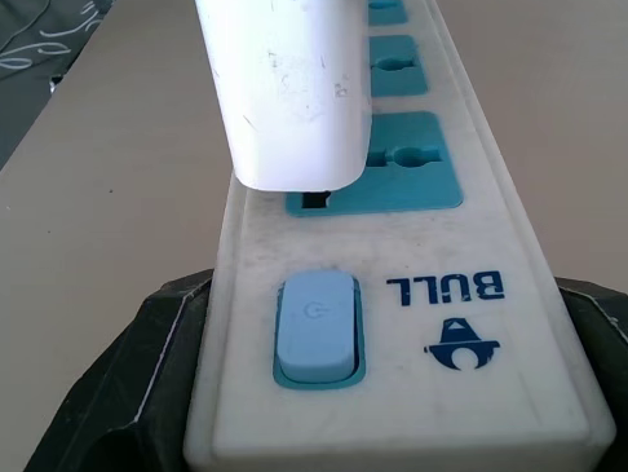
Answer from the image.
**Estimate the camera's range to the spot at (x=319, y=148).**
Approximately 84 mm.

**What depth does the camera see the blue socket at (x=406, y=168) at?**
Approximately 102 mm.

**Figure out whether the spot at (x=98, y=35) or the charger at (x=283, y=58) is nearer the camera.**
The charger at (x=283, y=58).

